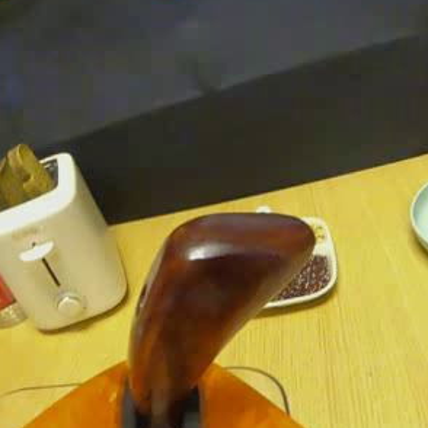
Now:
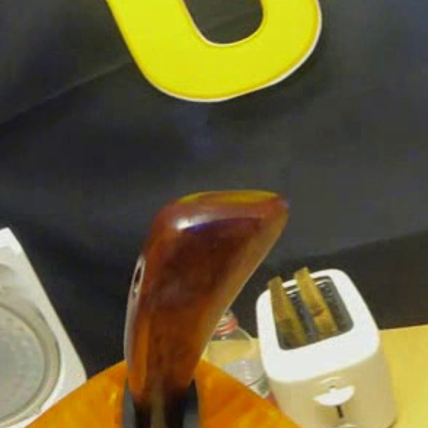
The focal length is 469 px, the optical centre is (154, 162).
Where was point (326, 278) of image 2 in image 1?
[52, 160]
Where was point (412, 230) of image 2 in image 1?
[131, 117]
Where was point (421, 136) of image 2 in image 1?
[135, 28]
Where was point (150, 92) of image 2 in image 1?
out of view
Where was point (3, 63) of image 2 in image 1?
out of view
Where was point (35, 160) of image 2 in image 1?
out of view
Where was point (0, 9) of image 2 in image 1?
out of view
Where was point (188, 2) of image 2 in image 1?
out of view
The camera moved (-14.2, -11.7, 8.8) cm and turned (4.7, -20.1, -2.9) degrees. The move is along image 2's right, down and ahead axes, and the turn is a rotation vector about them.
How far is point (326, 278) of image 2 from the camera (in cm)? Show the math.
Match in image 1: (52, 160)
Lens distortion: too large to triangulate
Estimated depth: about 56.0 cm
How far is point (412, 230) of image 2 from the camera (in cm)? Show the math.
Match in image 1: (131, 117)
Lens distortion: too large to triangulate
Estimated depth: about 55.1 cm
